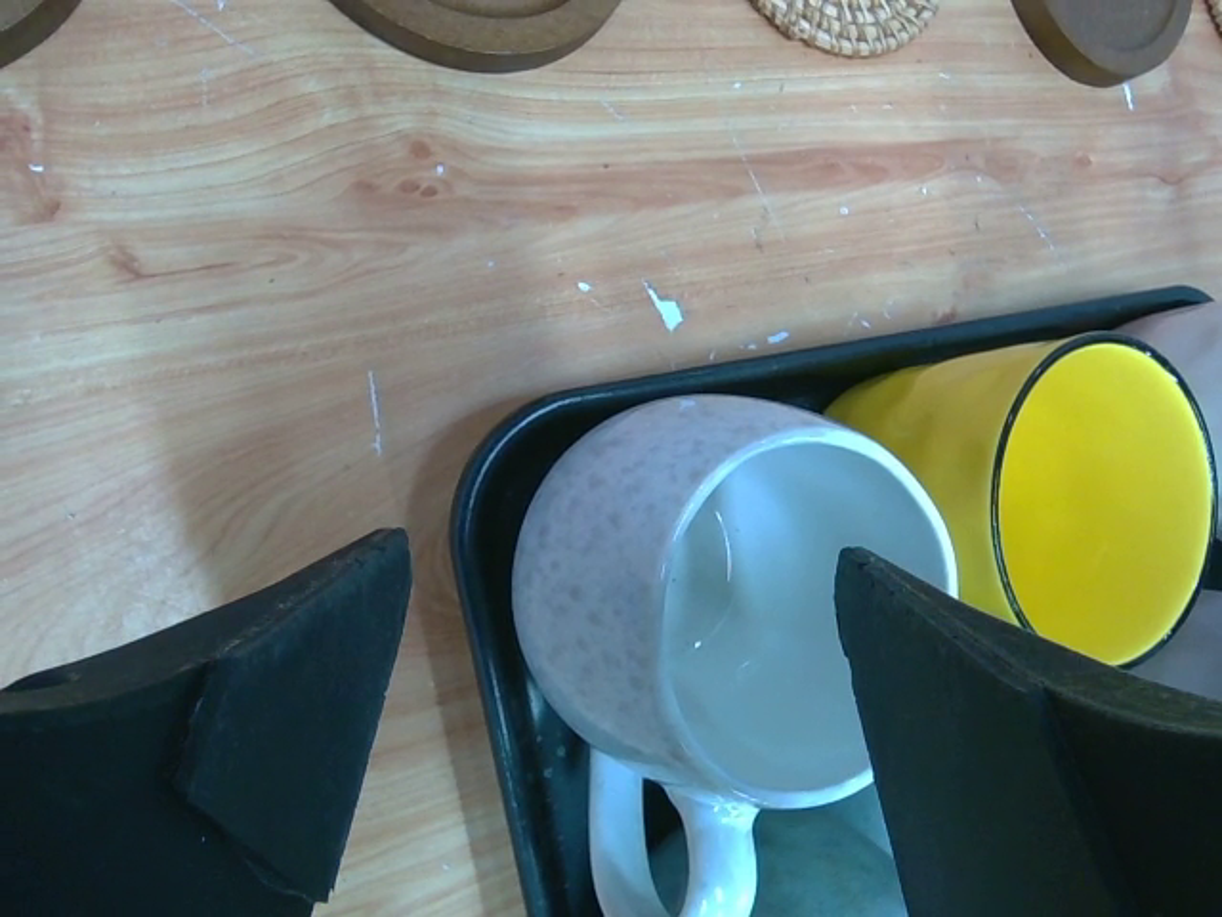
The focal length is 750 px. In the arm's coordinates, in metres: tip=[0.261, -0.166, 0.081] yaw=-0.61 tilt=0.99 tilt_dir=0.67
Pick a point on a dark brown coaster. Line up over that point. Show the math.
Dark brown coaster: at (1100, 42)
Spot straight below the gripper: (619, 558)
Error right in the picture ≈ 0.230 m
Error up in the picture ≈ 0.203 m
Picture right, in the arm's axes = (cos(yaw), sin(yaw)) = (cos(-0.61), sin(-0.61)) = (0.820, -0.573)
Picture up, in the arm's axes = (-sin(yaw), cos(yaw)) = (0.573, 0.820)
Move = error right · picture right + error up · picture up = 0.230 · (0.820, -0.573) + 0.203 · (0.573, 0.820) = (0.305, 0.035) m
New position = tip + move = (0.261, -0.166) + (0.305, 0.035) = (0.566, -0.131) m
Length of the move = √(0.305² + 0.035²) = 0.307 m
Lined up before moving (within 0.02 m)? 0.307 ≥ 0.02, so no
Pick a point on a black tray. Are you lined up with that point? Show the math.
Black tray: at (541, 755)
Spot straight below the gripper: (619, 558)
Error right in the picture ≈ 0.006 m (measured in the arm's xy plane; from this camera angle, the point appears left of the landing spot)
Error up in the picture ≈ -0.061 m
Picture right, in the arm's axes = (cos(yaw), sin(yaw)) = (cos(-0.61), sin(-0.61)) = (0.820, -0.573)
Picture up, in the arm's axes = (-sin(yaw), cos(yaw)) = (0.573, 0.820)
Move = error right · picture right + error up · picture up = 0.006 · (0.820, -0.573) + (-0.061) · (0.573, 0.820) = (-0.030, -0.053) m
New position = tip + move = (0.261, -0.166) + (-0.030, -0.053) = (0.231, -0.219) m
Length of the move = √((-0.030)² + (-0.053)²) = 0.061 m
Lined up (within 0.02 m)? 0.061 ≥ 0.02, so no
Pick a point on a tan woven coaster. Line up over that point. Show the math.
Tan woven coaster: at (837, 27)
Spot straight below the gripper: (619, 558)
Error right in the picture ≈ 0.101 m
Error up in the picture ≈ 0.177 m
Picture right, in the arm's axes = (cos(yaw), sin(yaw)) = (cos(-0.61), sin(-0.61)) = (0.820, -0.573)
Picture up, in the arm's axes = (-sin(yaw), cos(yaw)) = (0.573, 0.820)
Move = error right · picture right + error up · picture up = 0.101 · (0.820, -0.573) + 0.177 · (0.573, 0.820) = (0.184, 0.087) m
New position = tip + move = (0.261, -0.166) + (0.184, 0.087) = (0.445, -0.079) m
Length of the move = √(0.184² + 0.087²) = 0.204 m
Lined up before moving (within 0.02 m)? 0.204 ≥ 0.02, so no
